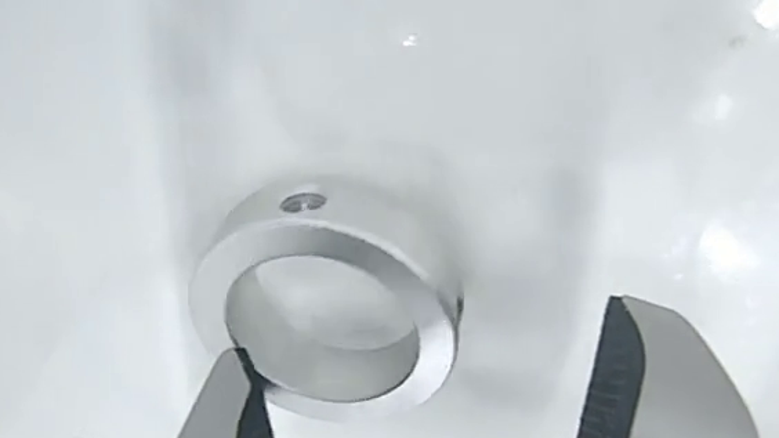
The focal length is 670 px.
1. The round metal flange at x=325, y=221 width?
Approximately 0.053 m
